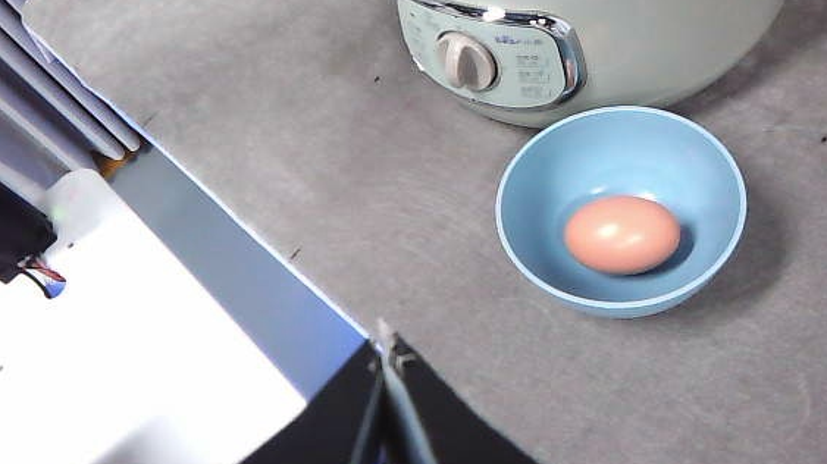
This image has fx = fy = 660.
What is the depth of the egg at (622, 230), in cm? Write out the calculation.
Real span ≈ 4.2 cm
Opposite edges: (622, 196), (622, 273)
Span in the image = 273 - 196 = 77 px
Distance from the camera = focal length × real span / span in the image = 660 × 4.2 / 77 = 36.0 cm
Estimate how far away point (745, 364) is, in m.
0.333
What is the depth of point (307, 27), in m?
0.576
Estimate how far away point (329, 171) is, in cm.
48.6
